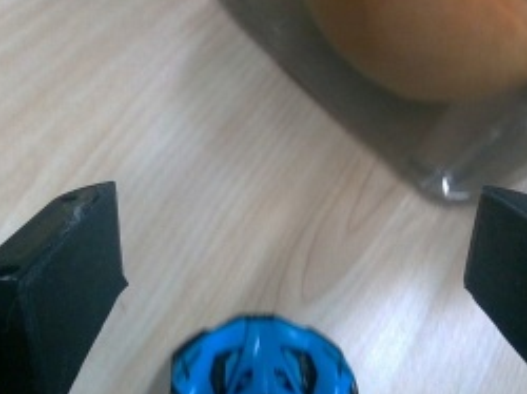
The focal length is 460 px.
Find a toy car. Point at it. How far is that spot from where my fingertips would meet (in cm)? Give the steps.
Where the fingertips would meet: at (292, 226), depth ≈ 11.4 cm
Toy car: at (264, 380), depth ≈ 16.1 cm
Forward = object depth - fingertip depth = 16.1 - 11.4 = 4.7 cm
Right of the fingertips ≈ -0.6 cm
Down from the fingertips ≈ 5.7 cm
Total distance = √(forward² + right² + down²) = √(4.7² + (-0.6)² + 5.7²) = 7.4 cm
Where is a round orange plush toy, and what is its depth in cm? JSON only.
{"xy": [424, 20], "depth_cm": 16.6}
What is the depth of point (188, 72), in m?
0.243
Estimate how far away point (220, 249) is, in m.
0.203
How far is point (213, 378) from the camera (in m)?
0.161
